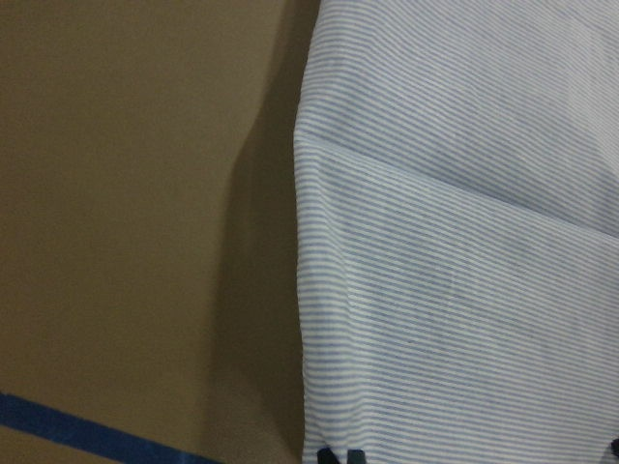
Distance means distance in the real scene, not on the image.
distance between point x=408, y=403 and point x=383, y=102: 12.4 centimetres.
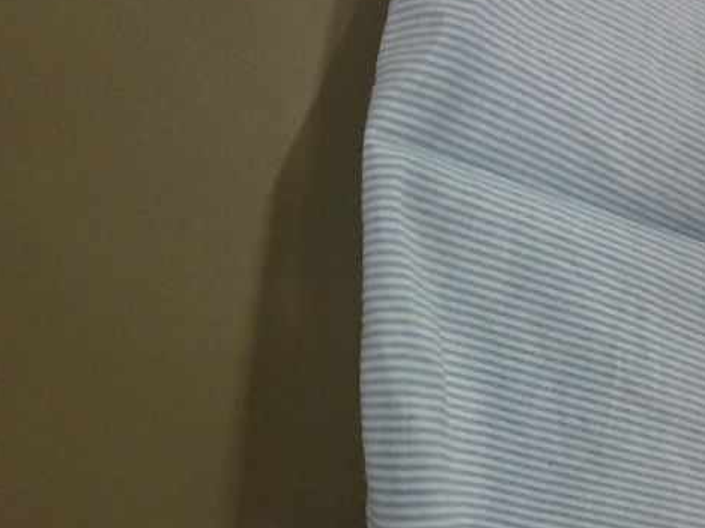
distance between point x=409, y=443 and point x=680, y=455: 9.7 centimetres.
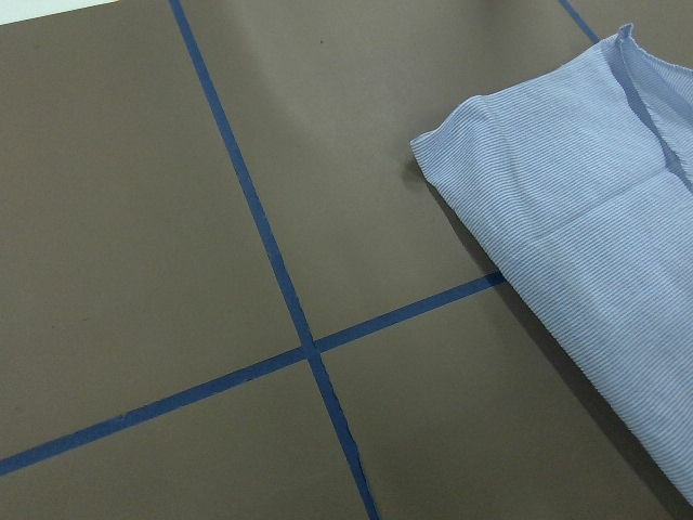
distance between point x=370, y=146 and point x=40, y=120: 28.2 centimetres.
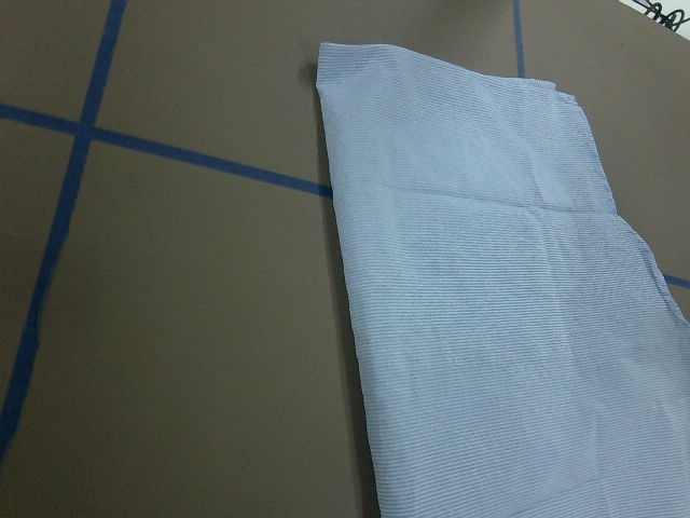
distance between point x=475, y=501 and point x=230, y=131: 33.0 centimetres.
